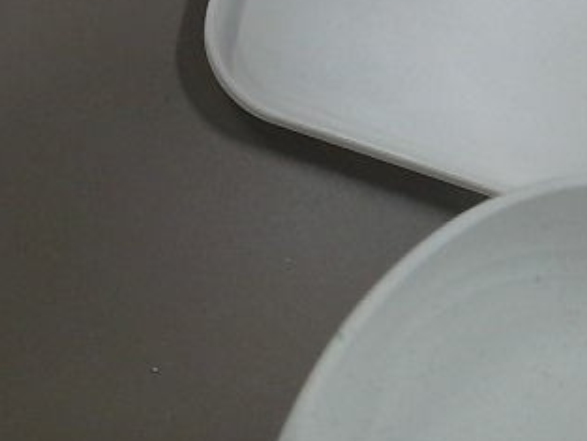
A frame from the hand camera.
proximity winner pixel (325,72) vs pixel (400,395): pixel (400,395)
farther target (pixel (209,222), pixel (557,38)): pixel (557,38)
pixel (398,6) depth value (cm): 36
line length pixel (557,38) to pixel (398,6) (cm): 7
